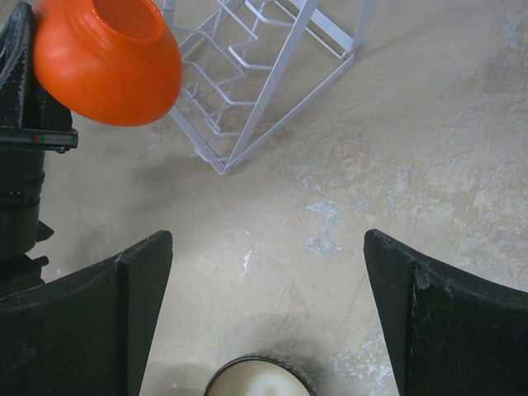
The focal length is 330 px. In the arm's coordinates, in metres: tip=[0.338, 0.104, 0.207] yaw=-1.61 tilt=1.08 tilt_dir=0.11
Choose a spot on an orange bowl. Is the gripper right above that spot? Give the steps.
Orange bowl: at (107, 59)
Where the gripper would land: (320, 246)
Offset right in the picture: about -0.109 m
Offset up in the picture: about 0.115 m
Picture right, in the arm's axes = (cos(yaw), sin(yaw)) = (cos(-1.61), sin(-1.61)) = (-0.039, -0.999)
Picture up, in the arm's axes = (-sin(yaw), cos(yaw)) = (0.999, -0.039)
Move = offset right * picture right + offset up * picture up = -0.109 * (-0.039, -0.999) + 0.115 * (0.999, -0.039) = (0.119, 0.104) m
Goal = tip + move = (0.338, 0.104) + (0.119, 0.104) = (0.457, 0.208) m
Distance to move = sqrt(0.119^2 + 0.104^2) = 0.158 m
Lined up (within 0.02 m)? 0.158 >= 0.02, so no
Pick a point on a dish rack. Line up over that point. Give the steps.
Dish rack: at (209, 132)
Where the gripper would land: (320, 246)
Offset right in the picture: about -0.124 m
Offset up in the picture: about 0.135 m
Picture right, in the arm's axes = (cos(yaw), sin(yaw)) = (cos(-1.61), sin(-1.61)) = (-0.039, -0.999)
Picture up, in the arm's axes = (-sin(yaw), cos(yaw)) = (0.999, -0.039)
Move = offset right * picture right + offset up * picture up = -0.124 * (-0.039, -0.999) + 0.135 * (0.999, -0.039) = (0.140, 0.119) m
Goal = tip + move = (0.338, 0.104) + (0.140, 0.119) = (0.478, 0.223) m
Distance to move = sqrt(0.140^2 + 0.119^2) = 0.184 m
Lined up to begin with (within 0.02 m)? 0.184 >= 0.02, so no
